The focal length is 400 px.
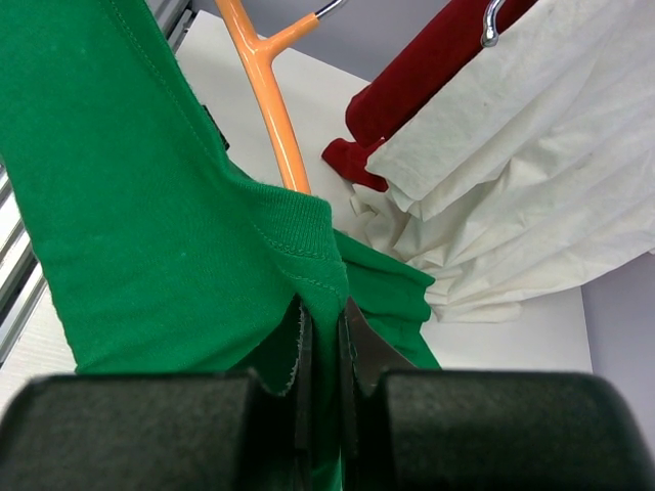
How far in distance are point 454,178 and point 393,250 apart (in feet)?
0.528

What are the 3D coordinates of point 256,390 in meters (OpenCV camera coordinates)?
(-0.008, 0.014, 0.040)

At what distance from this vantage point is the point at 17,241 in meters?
0.391

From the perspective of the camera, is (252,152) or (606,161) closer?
(606,161)

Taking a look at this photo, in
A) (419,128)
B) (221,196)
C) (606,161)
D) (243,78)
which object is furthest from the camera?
(243,78)

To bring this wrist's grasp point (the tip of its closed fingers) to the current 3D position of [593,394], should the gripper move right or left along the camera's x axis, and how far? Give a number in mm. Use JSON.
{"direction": "right", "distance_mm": 23}

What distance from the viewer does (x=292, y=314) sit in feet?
0.389

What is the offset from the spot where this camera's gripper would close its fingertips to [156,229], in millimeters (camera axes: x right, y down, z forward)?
(-65, -27, 3)

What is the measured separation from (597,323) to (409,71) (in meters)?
0.506

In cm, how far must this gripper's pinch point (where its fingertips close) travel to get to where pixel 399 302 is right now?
32.3

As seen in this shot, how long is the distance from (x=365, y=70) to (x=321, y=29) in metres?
0.102

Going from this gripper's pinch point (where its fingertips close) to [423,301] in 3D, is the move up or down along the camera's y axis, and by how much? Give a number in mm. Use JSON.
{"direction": "down", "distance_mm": 42}

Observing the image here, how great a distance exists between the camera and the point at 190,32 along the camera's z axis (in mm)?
588

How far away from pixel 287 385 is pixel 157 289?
0.342ft

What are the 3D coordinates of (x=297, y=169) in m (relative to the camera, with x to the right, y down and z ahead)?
(-0.010, -0.024, 0.119)

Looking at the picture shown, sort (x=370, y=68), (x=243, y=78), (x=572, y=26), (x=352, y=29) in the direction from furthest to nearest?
(x=370, y=68), (x=352, y=29), (x=243, y=78), (x=572, y=26)

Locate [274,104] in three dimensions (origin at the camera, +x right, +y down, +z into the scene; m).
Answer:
(-0.017, -0.043, 0.120)

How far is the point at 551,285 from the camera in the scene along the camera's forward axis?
0.497 metres

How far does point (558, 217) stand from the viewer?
1.342 feet

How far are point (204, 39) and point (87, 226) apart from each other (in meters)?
0.541

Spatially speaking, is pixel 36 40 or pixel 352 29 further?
pixel 352 29

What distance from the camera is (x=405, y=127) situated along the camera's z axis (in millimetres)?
298

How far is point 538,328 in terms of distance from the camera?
580mm

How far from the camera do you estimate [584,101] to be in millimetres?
293

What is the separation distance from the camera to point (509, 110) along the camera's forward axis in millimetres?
275

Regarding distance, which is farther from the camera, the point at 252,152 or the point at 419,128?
the point at 252,152

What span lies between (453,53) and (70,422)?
1.134 feet
